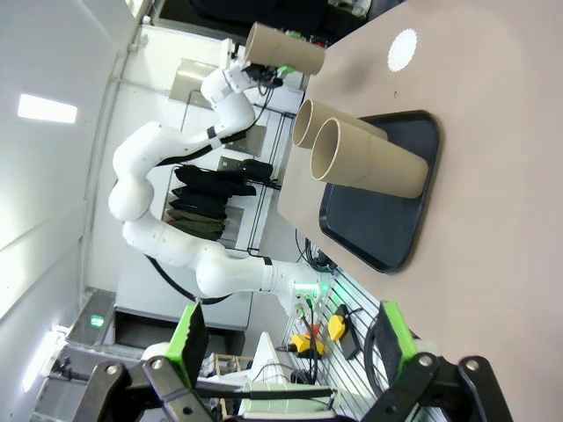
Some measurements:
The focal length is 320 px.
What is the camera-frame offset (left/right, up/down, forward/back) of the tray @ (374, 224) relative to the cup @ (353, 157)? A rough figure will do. 76 mm to the right, 86 mm down and 168 mm forward
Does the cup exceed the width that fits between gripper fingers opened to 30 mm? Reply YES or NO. YES
